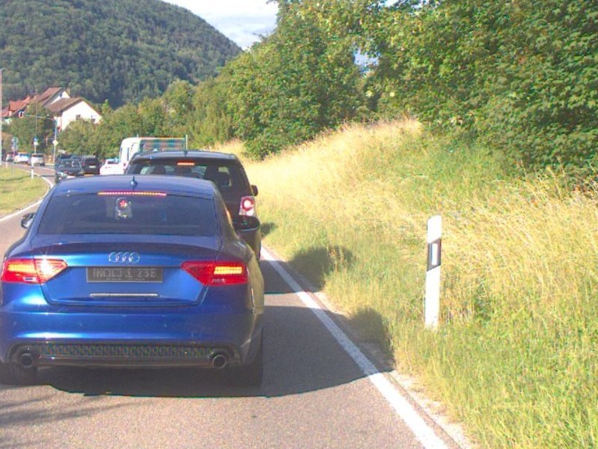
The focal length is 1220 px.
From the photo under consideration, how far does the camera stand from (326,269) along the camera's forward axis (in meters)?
16.0

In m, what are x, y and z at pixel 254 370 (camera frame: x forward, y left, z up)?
(8.11, 0.30, -0.92)

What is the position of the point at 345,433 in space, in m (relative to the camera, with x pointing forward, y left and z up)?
(7.04, -0.26, -1.13)

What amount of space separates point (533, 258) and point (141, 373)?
5267 millimetres

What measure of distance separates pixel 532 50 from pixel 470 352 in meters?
13.6

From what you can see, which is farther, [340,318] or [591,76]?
[591,76]

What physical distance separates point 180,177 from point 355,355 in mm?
1992

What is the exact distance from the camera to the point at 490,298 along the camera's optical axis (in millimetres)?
11725

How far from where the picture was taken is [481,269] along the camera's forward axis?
13260 millimetres

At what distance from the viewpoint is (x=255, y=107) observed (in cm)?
6474

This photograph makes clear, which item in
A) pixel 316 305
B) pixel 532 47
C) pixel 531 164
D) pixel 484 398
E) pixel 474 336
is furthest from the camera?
pixel 531 164

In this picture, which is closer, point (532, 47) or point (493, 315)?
point (493, 315)

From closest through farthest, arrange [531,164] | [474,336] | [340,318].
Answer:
[474,336], [340,318], [531,164]

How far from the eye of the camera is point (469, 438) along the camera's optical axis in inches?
282

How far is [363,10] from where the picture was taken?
27.7 metres

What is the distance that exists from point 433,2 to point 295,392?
70.1 ft

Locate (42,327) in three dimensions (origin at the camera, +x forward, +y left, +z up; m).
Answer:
(7.41, 1.57, -0.60)

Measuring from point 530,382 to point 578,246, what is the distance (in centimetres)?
504

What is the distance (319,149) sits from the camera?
49.9 metres

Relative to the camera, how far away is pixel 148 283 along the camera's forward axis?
7662 millimetres

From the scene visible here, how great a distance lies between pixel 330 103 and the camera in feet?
210

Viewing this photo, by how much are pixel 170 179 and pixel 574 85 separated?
11261 millimetres

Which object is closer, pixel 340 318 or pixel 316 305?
pixel 340 318
